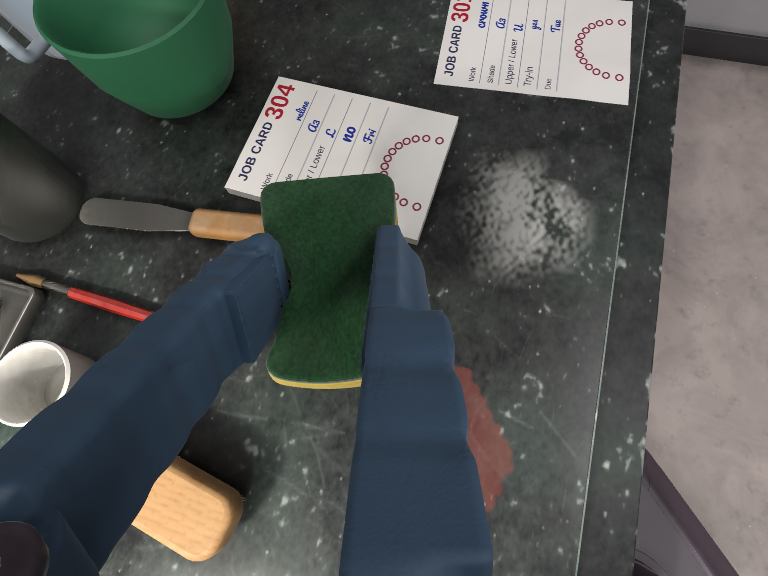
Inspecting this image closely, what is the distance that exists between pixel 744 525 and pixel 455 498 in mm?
1185

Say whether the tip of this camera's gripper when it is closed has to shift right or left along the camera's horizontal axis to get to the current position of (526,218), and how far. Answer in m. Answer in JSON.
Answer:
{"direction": "right", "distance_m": 0.102}

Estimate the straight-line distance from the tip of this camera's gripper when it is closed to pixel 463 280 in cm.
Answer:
11.5

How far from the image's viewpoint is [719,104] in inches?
47.01

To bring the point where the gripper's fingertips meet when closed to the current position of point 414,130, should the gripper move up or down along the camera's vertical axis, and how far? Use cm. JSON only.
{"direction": "up", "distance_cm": 10.6}

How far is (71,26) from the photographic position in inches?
12.06

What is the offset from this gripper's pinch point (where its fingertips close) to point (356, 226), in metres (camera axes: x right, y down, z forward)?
(-0.010, -0.017, 0.003)

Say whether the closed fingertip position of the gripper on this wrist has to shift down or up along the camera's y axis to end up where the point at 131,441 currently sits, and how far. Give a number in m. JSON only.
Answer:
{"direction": "down", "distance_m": 0.049}

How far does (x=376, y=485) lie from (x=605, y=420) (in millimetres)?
242

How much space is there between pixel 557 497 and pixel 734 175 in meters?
1.265

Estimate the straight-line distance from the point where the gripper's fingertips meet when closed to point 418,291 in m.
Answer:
0.047

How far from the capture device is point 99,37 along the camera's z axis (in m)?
0.329

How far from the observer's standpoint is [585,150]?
317 mm

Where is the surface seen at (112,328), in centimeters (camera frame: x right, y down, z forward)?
(-18.8, 2.8, 29.9)

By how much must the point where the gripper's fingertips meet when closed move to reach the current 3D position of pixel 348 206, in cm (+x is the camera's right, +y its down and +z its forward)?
(-1.4, -2.7, 0.8)

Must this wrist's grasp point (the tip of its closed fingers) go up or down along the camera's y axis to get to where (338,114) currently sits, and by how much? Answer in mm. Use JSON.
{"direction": "up", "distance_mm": 122}

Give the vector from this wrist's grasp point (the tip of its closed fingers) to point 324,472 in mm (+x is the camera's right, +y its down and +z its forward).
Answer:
(-34, 123, 68)

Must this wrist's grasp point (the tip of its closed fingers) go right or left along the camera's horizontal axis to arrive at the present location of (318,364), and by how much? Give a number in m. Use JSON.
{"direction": "left", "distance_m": 0.024}

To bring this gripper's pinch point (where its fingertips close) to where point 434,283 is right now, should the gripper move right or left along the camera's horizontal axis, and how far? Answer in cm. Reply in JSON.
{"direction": "right", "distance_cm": 3.7}

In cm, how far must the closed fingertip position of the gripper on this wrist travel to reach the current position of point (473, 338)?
11.5
